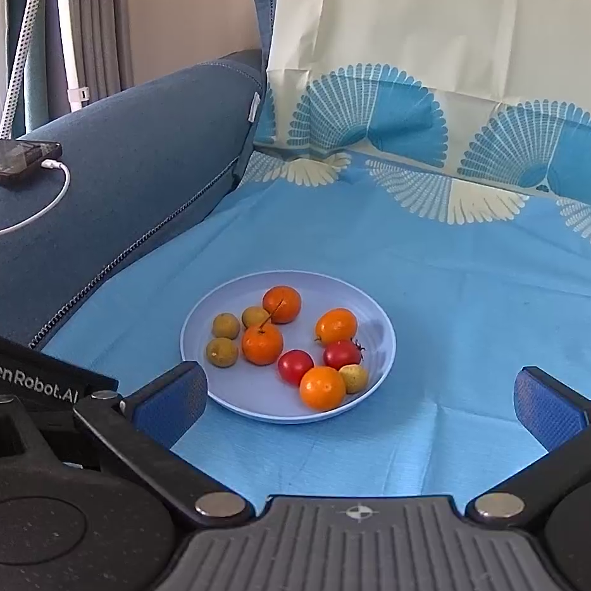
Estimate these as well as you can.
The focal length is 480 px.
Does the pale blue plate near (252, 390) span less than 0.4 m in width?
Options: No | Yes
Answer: Yes
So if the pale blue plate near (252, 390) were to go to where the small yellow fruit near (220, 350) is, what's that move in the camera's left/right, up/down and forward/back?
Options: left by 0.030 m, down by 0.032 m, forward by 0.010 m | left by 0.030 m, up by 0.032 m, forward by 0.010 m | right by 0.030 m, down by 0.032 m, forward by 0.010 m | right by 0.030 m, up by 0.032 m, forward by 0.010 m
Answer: left by 0.030 m, up by 0.032 m, forward by 0.010 m
